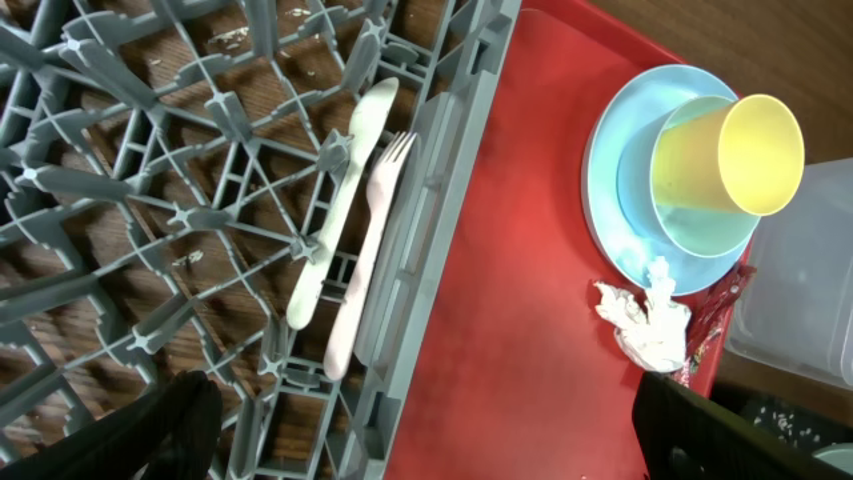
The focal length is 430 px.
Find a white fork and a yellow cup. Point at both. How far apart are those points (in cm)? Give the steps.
White fork: pixel (389, 166), depth ≈ 25.8 cm
Yellow cup: pixel (729, 158), depth ≈ 27.4 cm
Difference in the image plane ≈ 21.6 cm
Depth difference = 27.4 - 25.8 = 1.6 cm
Distance = √(difference in the image plane² + depth difference²) = √(21.6² + 1.6²) = 21.7 cm
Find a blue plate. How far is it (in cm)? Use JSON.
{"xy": [671, 84], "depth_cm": 34.4}
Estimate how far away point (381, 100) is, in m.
0.252
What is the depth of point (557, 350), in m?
0.340
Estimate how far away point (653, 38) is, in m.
0.357
